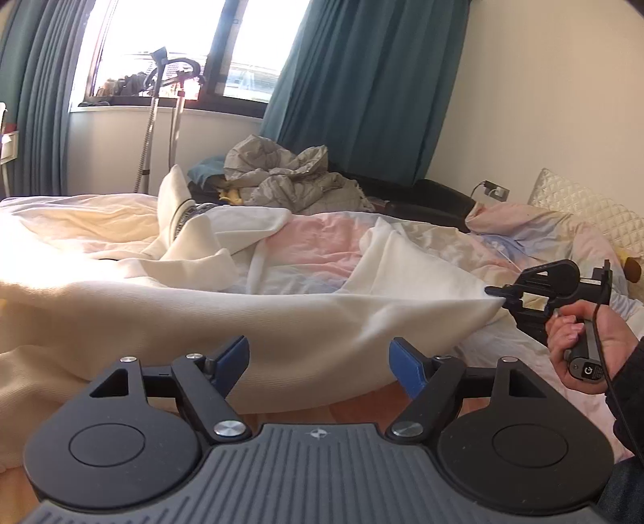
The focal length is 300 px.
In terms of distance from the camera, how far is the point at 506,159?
1.431 meters

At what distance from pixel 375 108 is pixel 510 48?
1.051m

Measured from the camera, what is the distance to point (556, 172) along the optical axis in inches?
44.17

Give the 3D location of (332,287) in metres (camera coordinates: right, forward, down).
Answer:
(0.024, 0.498, 0.030)

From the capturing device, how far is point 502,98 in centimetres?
138.9

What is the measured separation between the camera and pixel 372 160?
187.1 centimetres

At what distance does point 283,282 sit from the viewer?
18.73 inches

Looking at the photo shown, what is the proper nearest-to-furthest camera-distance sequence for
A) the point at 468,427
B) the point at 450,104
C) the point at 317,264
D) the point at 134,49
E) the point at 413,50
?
the point at 468,427 < the point at 317,264 < the point at 134,49 < the point at 413,50 < the point at 450,104

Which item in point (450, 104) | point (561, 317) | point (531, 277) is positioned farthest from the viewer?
point (450, 104)

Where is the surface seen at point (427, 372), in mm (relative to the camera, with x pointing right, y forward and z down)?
(39, 98, 37)

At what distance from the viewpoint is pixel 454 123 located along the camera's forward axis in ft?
5.870

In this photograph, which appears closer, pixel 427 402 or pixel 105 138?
pixel 427 402

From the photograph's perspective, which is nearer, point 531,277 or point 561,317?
point 561,317

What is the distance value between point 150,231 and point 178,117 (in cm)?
93.3

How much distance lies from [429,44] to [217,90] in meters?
1.452

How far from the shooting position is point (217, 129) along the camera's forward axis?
1.513 metres

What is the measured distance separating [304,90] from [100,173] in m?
1.278

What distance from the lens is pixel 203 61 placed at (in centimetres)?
139.5

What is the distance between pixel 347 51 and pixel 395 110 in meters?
0.517

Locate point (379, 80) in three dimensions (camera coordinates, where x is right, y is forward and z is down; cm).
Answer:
(38.7, 160.3, -118.7)

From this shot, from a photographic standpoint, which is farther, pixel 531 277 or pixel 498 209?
pixel 498 209

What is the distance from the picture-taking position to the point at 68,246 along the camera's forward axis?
348 millimetres

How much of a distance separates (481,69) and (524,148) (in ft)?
2.298
